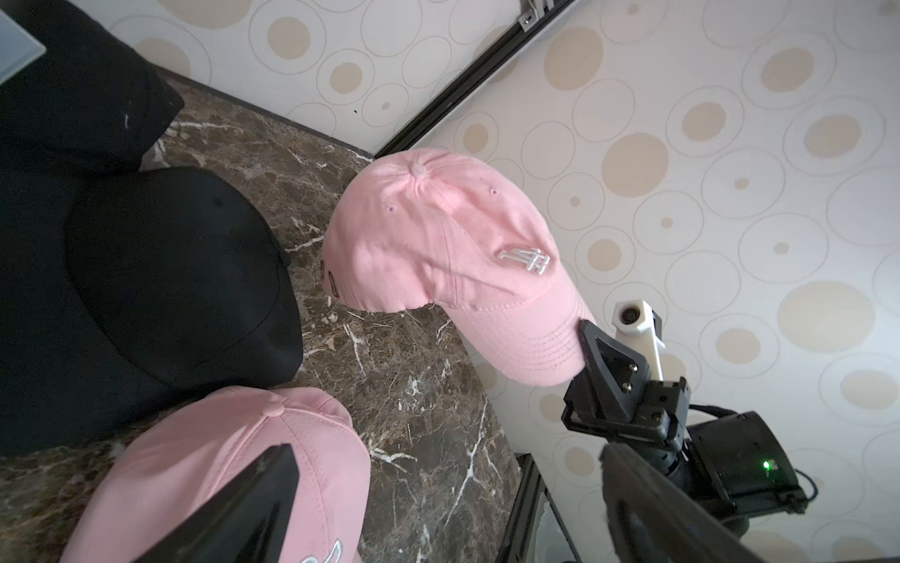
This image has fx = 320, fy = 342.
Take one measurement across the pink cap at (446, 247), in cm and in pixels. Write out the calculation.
Real span ≈ 23.4 cm
Edge pixels: (339, 200), (588, 310)
Span in pixels = sqrt((588 - 339)^2 + (310 - 200)^2) = 272 px
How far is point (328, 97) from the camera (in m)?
0.563
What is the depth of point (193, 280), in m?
0.225
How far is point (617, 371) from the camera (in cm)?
28.7
